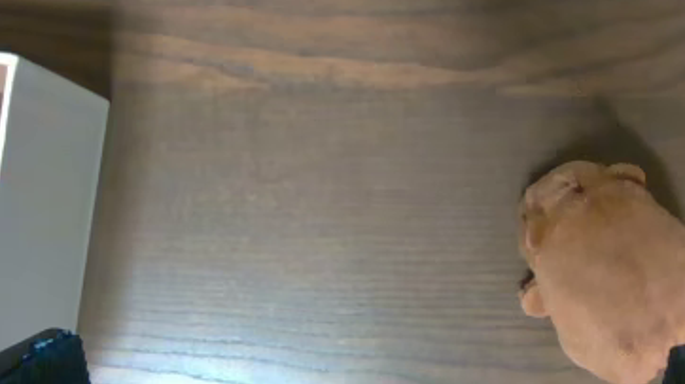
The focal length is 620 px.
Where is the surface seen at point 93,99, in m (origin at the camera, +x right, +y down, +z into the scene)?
(-0.142, -0.054, 0.356)

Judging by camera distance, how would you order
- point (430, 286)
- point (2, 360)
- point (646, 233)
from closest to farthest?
point (2, 360) → point (646, 233) → point (430, 286)

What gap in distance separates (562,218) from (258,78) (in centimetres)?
19.5

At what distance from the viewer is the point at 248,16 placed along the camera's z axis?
377 mm

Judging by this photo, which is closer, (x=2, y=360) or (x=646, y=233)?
(x=2, y=360)

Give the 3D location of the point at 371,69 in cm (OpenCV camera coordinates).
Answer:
(1.8, -7.5, 37.2)

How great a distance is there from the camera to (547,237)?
1.000 feet

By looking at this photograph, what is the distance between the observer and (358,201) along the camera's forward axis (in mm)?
367

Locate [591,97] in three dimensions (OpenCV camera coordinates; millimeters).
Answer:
(152, -58, 365)

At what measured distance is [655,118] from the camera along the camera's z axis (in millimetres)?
363

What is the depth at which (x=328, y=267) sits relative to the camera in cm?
36.6

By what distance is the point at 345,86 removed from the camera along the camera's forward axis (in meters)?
0.372

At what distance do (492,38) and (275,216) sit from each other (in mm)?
171

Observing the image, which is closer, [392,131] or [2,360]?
[2,360]

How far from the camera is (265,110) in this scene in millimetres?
373

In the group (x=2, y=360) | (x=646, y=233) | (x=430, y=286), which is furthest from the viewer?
(x=430, y=286)

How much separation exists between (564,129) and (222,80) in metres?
0.210

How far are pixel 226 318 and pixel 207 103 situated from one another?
12.9 cm

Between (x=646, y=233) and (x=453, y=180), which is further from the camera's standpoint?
(x=453, y=180)

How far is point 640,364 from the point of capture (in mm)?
288

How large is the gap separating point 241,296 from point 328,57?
15.2cm

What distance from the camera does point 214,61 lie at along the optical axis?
1.235 feet

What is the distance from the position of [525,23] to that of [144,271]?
274mm
